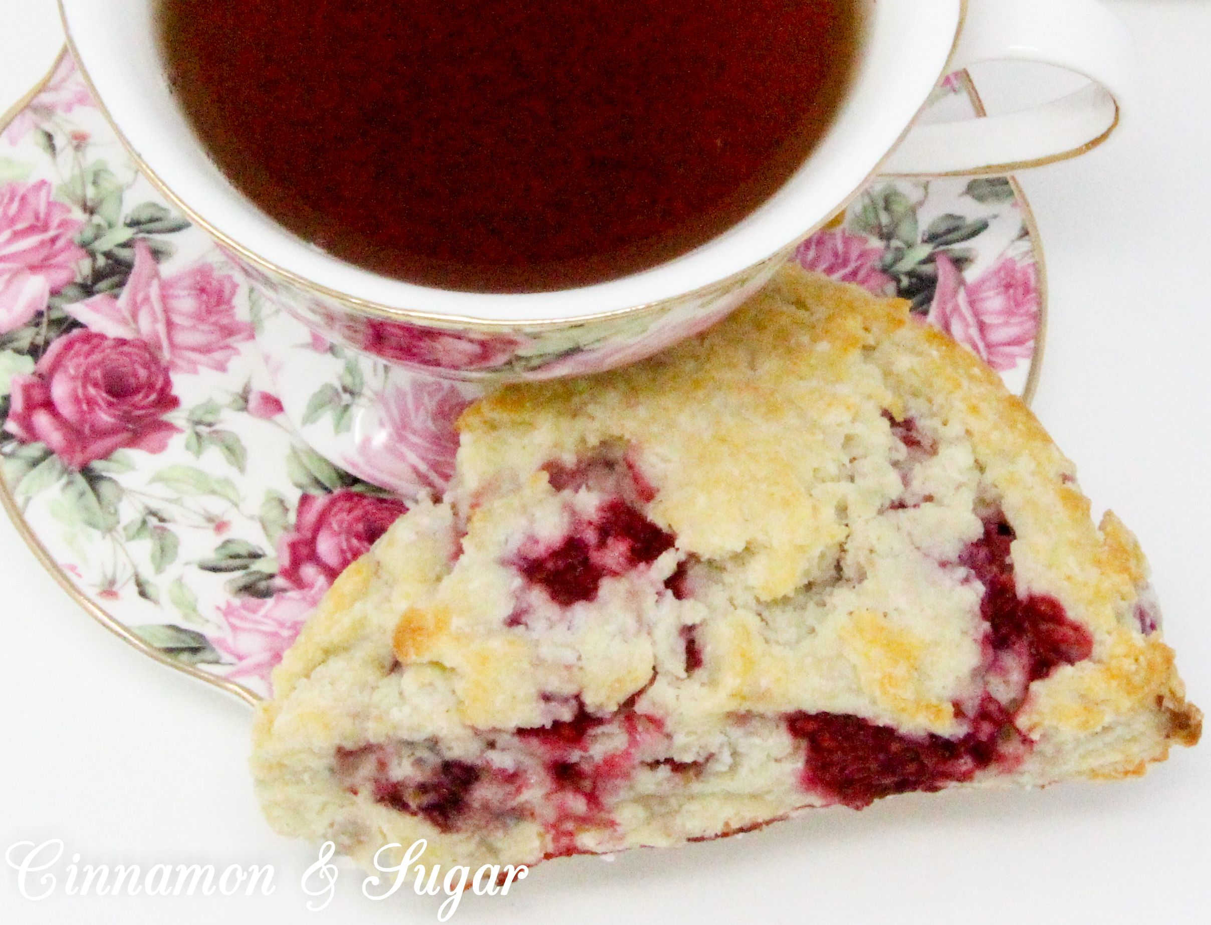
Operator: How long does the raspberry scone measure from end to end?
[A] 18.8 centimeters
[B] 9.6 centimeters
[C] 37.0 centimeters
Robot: B
